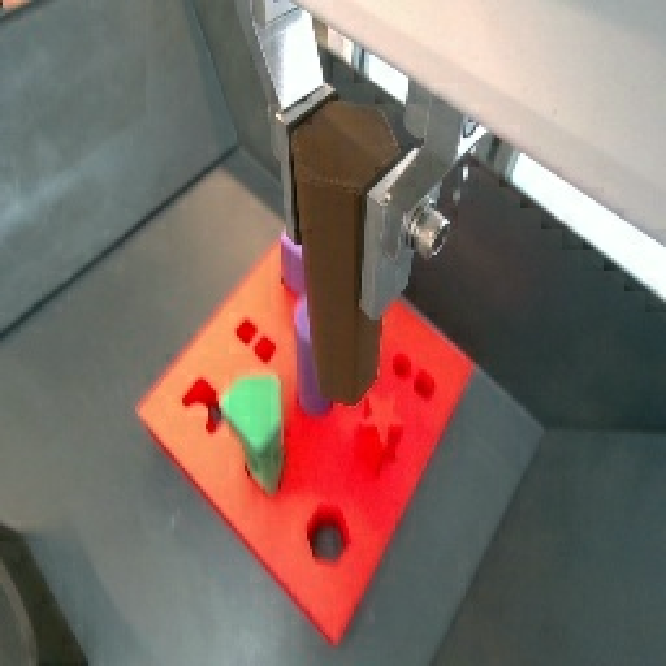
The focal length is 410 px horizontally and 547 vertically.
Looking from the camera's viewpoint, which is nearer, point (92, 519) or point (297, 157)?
point (297, 157)

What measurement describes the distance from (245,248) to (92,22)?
272 mm

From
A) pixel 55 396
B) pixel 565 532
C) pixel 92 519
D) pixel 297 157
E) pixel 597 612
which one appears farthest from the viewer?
pixel 55 396

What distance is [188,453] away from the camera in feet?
1.167

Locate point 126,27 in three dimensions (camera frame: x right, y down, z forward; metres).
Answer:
(-0.250, -0.288, 0.505)

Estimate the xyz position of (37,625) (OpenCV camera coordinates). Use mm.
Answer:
(-213, 163, 299)

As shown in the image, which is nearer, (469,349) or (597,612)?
(597,612)

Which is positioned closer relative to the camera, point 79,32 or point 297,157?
point 297,157

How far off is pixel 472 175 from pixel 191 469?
31.5 centimetres

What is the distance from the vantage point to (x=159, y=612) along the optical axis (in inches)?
13.77

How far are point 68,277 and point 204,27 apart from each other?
0.305 m

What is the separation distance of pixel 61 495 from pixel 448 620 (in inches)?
14.62

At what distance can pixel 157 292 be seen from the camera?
48.4 cm

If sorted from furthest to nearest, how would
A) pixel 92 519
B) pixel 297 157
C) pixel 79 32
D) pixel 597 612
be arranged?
pixel 79 32
pixel 92 519
pixel 597 612
pixel 297 157

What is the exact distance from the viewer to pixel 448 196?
0.390m

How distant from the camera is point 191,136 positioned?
555mm

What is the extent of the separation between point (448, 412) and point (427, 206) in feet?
0.977

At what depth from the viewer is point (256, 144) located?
0.565 meters

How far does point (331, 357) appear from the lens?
16.9cm

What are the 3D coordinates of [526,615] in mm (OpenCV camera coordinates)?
(158, 167, 316)

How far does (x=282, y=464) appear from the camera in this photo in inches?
13.36

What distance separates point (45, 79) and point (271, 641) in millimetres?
515

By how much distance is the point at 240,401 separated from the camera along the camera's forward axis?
0.268 meters
